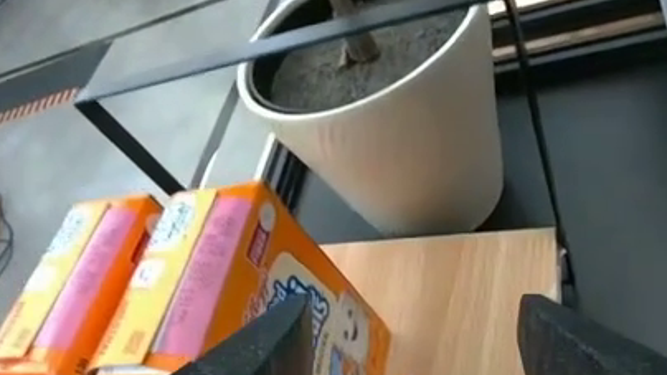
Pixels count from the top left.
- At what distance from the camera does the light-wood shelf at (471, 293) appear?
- 25.5 centimetres
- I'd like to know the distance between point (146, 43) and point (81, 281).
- 317.8 centimetres
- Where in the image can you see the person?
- no person in this image
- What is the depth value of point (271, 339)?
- 8.1 centimetres
